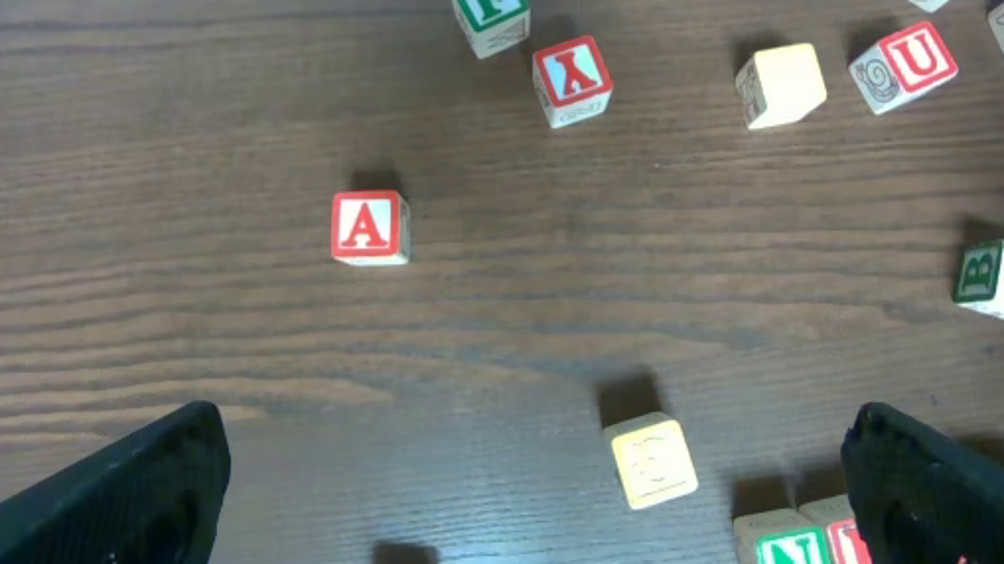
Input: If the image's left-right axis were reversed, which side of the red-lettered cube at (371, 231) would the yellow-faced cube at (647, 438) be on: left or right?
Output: left
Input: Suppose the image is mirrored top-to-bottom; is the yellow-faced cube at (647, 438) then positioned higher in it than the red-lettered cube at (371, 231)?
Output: yes
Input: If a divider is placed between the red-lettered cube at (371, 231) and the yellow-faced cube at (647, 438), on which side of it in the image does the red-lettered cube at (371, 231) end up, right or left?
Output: left
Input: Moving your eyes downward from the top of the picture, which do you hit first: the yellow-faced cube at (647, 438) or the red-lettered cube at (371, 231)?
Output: the red-lettered cube
